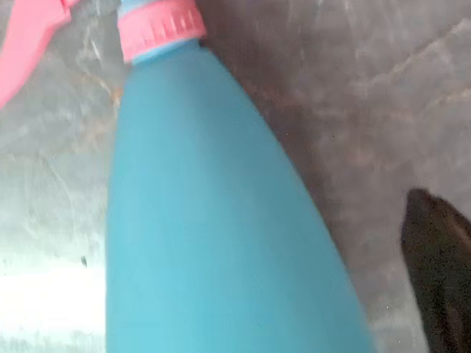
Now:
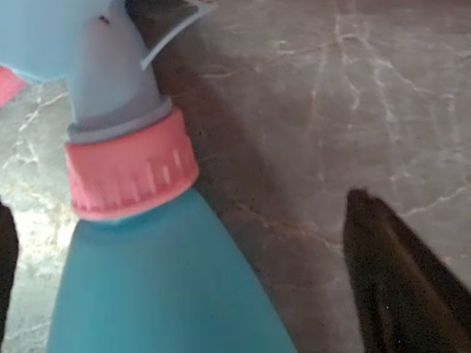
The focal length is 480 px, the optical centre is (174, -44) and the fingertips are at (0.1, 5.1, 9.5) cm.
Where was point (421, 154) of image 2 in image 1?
[375, 33]
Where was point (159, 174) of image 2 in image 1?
[179, 22]
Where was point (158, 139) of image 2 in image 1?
[177, 4]
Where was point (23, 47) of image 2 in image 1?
out of view
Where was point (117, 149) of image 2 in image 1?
[150, 10]
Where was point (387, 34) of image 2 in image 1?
out of view
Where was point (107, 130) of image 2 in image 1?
[143, 0]
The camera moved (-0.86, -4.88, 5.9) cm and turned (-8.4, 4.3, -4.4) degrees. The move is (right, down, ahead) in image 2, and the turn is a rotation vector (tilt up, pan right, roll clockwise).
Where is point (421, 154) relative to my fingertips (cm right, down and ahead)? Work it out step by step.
Same point in image 1: (375, 33)
Lens distortion: small
Without the rotation = (375, 33) rotated by (8.4, -4.3, 4.4) degrees = (328, -26)
Disparity in y = -26 − 154 = -180 px
Pixels from centre = -26 − (-44) = 18 px
Depth = (focal length × move down − pixels from centre × move ahead) / disparity = (480 × (-4.88) − 18 × 5.9) / (-180) = (-2342.4 − 106.2) / (-180) = -2448.6 / (-180) = 13.6 cm
Right of the camera ≈ 7.0 cm
Down from the camera ≈ 5.2 cm
Offset = (right, down, depth) − fingertips = (7.0, 5.2, 13.6) − (0.1, 5.1, 9.5) = (6.9, 0.1, 4.1) cm
Between the fingers? no
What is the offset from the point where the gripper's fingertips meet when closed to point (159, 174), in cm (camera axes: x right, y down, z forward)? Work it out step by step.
Same point in image 1: (179, 22)
Lens distortion: small
Without the rotation = (179, 22) rotated by (8.4, -4.3, 4.4) degrees = (141, -50)
Disparity in y = -50 − 174 = -224 px
Pixels from centre = -50 − (-44) = -6 px
Depth = (focal length × move down − pixels from centre × move ahead) / disparity = (480 × (-4.88) − (-6) × 5.9) / (-224) = (-2342.4 − (-35.4)) / (-224) = -2307 / (-224) = 10.3 cm
Right of the camera ≈ -0.3 cm
Down from the camera ≈ 4.4 cm
Offset = (right, down, depth) − fingertips = (-0.3, 4.4, 10.3) − (0.1, 5.1, 9.5) = (-0.4, -0.7, 0.8) cm
Between the fingers? maybe
